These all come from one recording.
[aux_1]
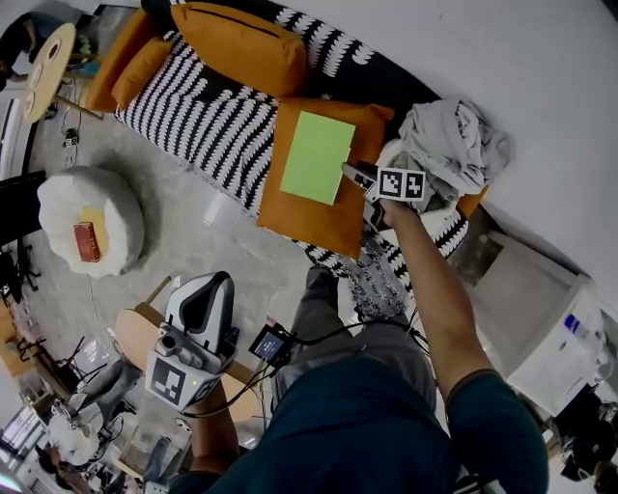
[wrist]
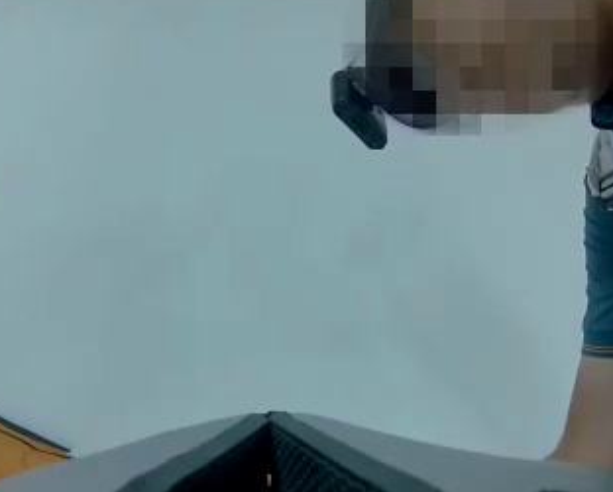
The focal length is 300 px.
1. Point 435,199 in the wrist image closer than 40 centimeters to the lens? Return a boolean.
false
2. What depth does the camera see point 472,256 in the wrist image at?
71.1 centimeters
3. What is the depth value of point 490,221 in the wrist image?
72.8 centimeters
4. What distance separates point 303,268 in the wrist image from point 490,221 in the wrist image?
50.1 centimeters
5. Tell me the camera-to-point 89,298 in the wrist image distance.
57.2 centimeters
